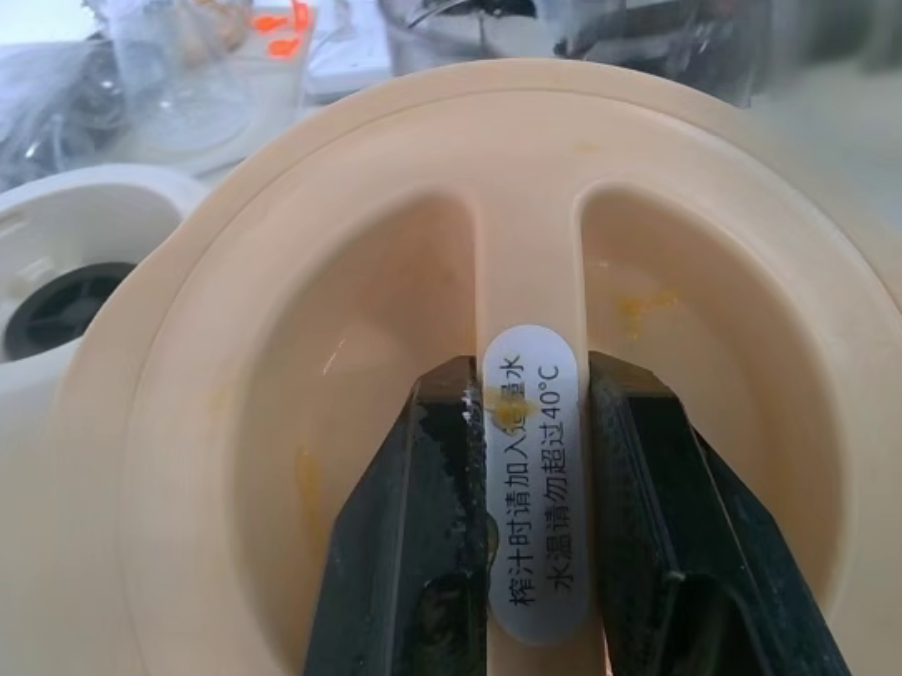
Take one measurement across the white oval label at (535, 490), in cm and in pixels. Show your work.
Real span: about 4.0 cm
Endpoints: (530, 325), (541, 642)
Span in pixels = sqrt((541 - 530)^2 + (642 - 325)^2) = 317 px
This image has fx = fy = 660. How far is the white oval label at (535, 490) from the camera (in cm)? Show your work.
Distance = focal length * real span / span in pixels = 660 * 4.0 / 317 = 8.3 cm
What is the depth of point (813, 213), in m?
0.11
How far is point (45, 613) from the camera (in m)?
0.09
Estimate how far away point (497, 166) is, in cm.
10.8
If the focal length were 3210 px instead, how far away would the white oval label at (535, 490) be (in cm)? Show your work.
Distance = focal length * real span / span in pixels = 3210 * 4.0 / 317 = 40.5 cm
